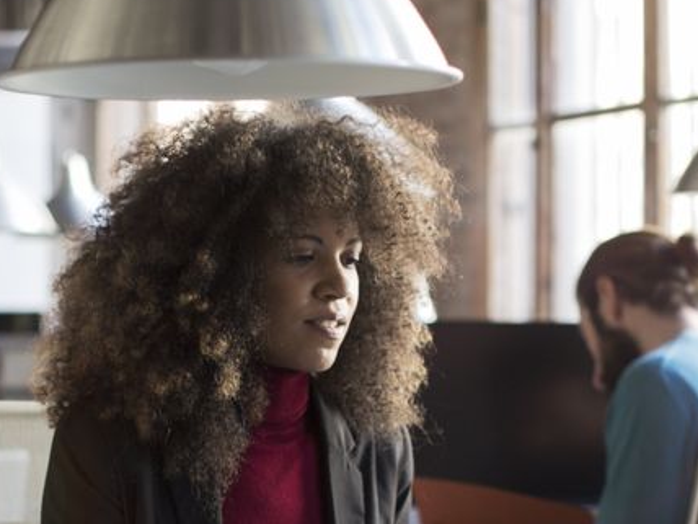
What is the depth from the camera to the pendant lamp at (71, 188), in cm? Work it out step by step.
Edges: (73, 151), (73, 236)
Actual span parallel to the image plane ≈ 27.3 cm
Apparent span = 236 - 151 = 85 px
Focal length ≈ 2290 px
Depth = focal length · actual span / apparent span = 2290 · 27.3 / 85 = 735.5 cm
